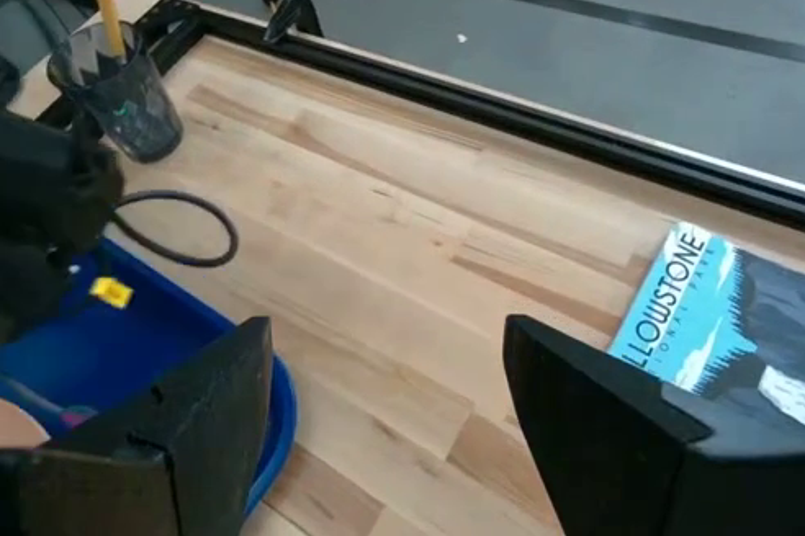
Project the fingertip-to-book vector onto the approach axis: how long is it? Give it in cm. 21.9 cm
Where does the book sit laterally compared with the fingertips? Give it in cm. right: 25.5 cm
